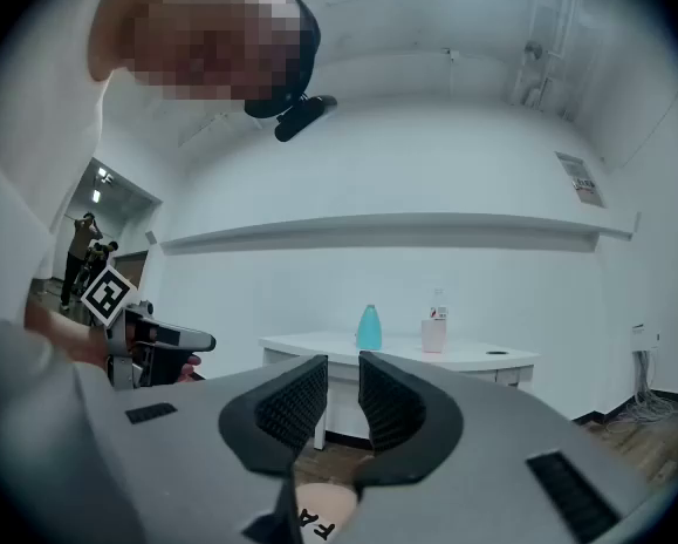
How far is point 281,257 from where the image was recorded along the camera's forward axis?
1.424m

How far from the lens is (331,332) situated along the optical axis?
101.0 centimetres

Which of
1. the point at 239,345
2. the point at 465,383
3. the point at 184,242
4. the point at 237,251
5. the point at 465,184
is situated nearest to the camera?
the point at 465,383

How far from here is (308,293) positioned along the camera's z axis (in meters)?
1.262

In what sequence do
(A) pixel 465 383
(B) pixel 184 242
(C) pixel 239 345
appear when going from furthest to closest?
(B) pixel 184 242 > (C) pixel 239 345 > (A) pixel 465 383

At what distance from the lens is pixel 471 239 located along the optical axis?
0.991m

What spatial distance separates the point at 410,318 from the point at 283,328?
888 millimetres

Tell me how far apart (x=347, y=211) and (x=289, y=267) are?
2.050 ft

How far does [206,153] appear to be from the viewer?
2368 millimetres

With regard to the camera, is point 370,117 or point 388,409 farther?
point 370,117

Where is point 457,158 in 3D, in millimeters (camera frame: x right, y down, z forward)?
(868, -830, 1001)

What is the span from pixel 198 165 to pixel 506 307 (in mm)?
4378

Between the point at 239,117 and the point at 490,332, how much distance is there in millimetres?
3575

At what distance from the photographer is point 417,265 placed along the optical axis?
1070mm

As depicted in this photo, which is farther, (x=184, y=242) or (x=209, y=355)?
(x=184, y=242)

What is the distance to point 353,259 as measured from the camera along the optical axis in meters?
1.220

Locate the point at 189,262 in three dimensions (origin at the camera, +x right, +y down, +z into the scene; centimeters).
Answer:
(-196.1, -11.6, 191.2)

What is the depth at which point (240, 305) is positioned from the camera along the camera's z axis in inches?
56.76

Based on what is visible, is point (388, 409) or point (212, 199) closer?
point (388, 409)

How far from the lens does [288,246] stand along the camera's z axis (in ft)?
4.685

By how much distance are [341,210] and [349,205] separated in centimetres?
6.5

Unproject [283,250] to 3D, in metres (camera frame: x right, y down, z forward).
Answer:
(-0.462, -0.180, 1.435)

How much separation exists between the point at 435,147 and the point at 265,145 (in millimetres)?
1822
